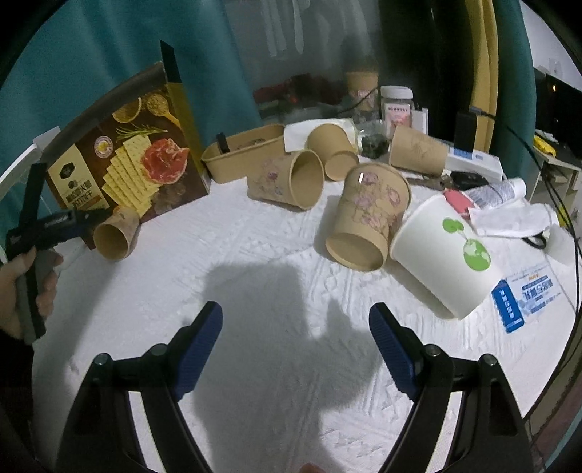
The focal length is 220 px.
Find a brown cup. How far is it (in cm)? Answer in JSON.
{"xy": [300, 174], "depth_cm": 27.9}
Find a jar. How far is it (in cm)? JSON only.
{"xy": [397, 97], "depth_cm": 32.4}
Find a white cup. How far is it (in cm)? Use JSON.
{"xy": [435, 243], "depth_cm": 13.4}
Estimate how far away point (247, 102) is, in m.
0.379
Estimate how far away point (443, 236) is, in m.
0.131
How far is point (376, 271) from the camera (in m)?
0.197
